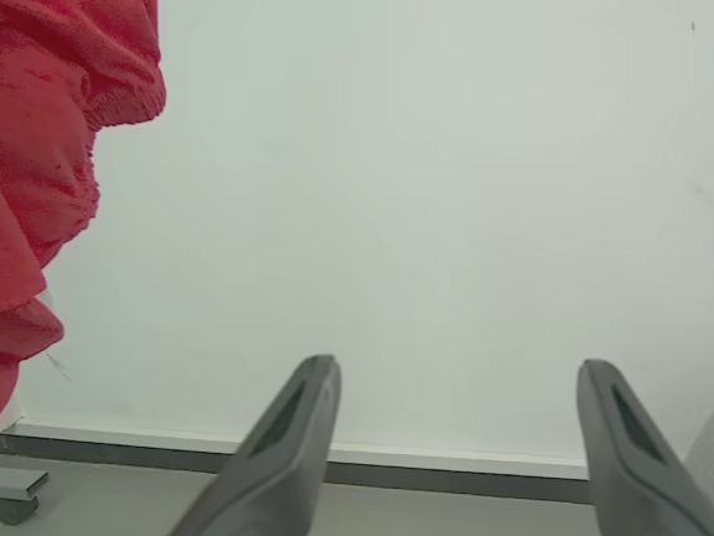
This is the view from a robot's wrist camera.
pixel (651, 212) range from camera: 62.9 centimeters
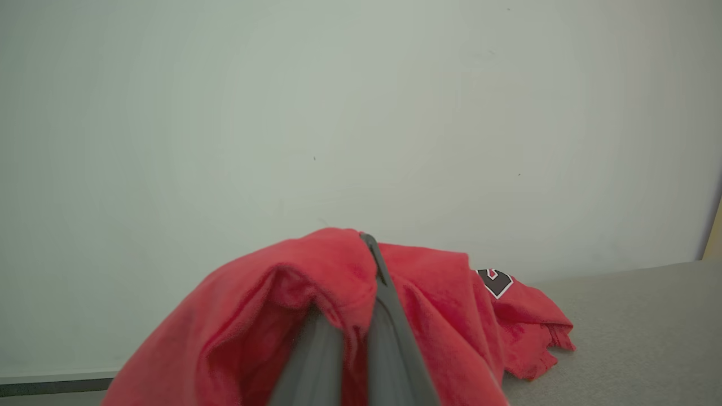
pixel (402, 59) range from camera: 62.0 centimeters
